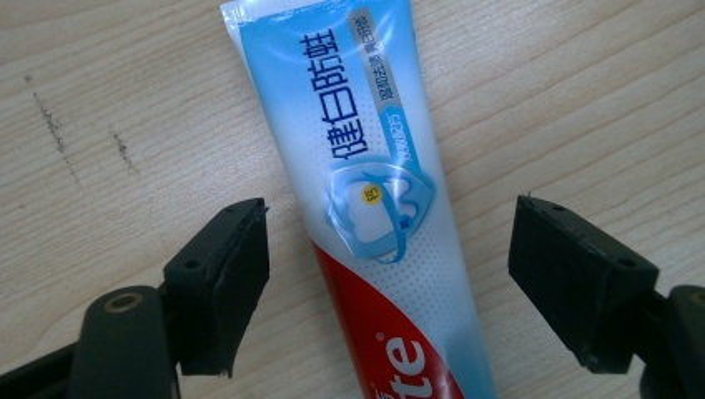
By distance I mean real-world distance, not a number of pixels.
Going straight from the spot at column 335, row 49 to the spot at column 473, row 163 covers 6cm.
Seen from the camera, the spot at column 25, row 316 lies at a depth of 14cm.
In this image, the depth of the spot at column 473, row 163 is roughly 12cm.
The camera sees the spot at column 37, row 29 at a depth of 13cm.
